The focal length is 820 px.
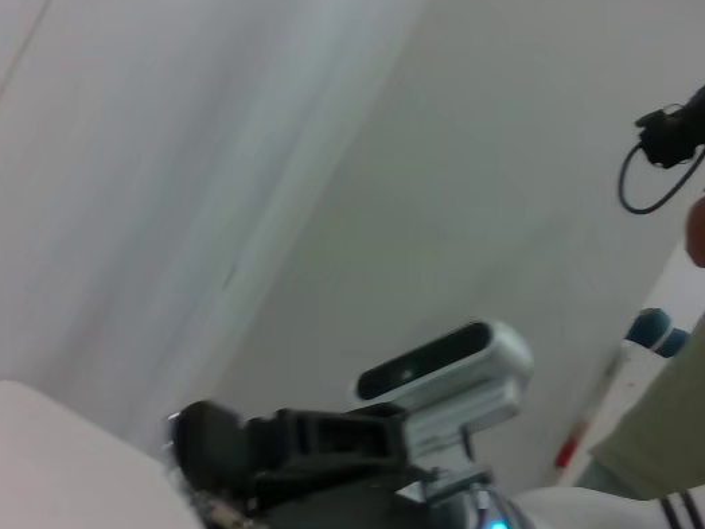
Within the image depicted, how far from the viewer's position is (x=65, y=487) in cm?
63.1

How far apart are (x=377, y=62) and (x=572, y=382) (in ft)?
2.343

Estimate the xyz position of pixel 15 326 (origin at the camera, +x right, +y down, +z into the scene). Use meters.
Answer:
(-0.294, 0.054, 0.720)

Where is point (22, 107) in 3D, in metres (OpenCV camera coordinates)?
(-0.225, -0.107, 0.565)

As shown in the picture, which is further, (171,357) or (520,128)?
(520,128)

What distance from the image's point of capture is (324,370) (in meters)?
1.566

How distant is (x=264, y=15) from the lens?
0.873 m

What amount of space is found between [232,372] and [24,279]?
900 millimetres

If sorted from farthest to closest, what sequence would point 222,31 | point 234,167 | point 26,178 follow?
1. point 234,167
2. point 222,31
3. point 26,178

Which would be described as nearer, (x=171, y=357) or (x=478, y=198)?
(x=171, y=357)

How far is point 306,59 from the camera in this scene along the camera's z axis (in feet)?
3.513

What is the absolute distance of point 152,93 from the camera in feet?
2.394

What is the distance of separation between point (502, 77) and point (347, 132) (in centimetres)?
31.5

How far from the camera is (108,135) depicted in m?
0.696

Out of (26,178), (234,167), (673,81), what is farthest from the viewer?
(673,81)

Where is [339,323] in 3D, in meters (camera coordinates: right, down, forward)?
(-0.025, 0.114, 1.569)

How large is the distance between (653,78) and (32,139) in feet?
4.107

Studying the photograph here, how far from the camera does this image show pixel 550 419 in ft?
5.216

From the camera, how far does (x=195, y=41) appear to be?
75.7 cm

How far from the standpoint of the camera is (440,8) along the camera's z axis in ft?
5.079

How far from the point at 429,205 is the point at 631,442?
0.686 metres

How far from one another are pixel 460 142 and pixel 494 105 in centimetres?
9.2

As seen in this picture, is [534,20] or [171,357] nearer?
[171,357]
